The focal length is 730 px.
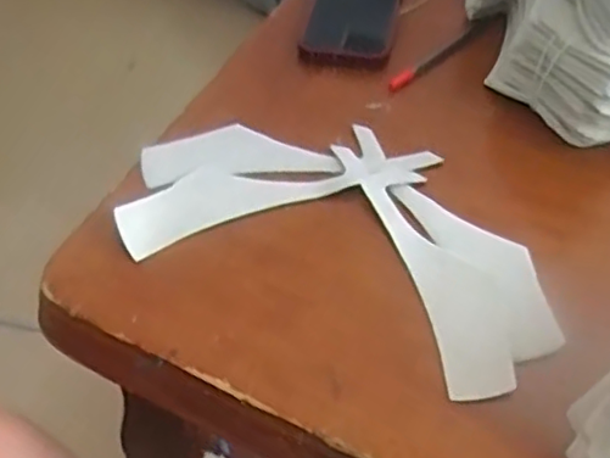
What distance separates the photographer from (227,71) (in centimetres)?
62.0

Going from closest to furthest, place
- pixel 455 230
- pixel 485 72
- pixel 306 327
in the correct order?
pixel 306 327 → pixel 455 230 → pixel 485 72

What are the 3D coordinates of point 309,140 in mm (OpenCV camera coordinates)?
(4, -69, 568)

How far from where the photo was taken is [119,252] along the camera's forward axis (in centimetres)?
49.6

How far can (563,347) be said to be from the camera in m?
0.452

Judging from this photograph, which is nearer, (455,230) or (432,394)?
(432,394)

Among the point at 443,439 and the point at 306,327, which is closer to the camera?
the point at 443,439

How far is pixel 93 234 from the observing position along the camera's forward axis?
1.642ft

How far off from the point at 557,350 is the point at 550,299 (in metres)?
0.041

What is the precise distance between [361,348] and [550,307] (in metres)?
0.126

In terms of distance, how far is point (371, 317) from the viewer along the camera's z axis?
0.467 m

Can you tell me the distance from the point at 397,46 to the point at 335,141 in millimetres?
126

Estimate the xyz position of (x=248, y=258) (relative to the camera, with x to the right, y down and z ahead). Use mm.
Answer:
(-38, 20, 492)

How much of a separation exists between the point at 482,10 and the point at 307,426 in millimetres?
417

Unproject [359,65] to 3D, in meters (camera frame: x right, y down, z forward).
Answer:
(0.047, -0.139, 0.619)

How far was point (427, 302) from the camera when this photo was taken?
18.64 inches

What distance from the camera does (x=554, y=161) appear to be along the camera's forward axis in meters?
0.574

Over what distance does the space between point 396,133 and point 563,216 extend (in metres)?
0.139

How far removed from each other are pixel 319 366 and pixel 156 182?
0.617 ft

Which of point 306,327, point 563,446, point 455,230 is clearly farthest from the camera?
point 455,230

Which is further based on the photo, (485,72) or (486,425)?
(485,72)

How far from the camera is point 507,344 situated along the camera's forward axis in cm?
45.2

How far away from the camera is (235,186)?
533 millimetres
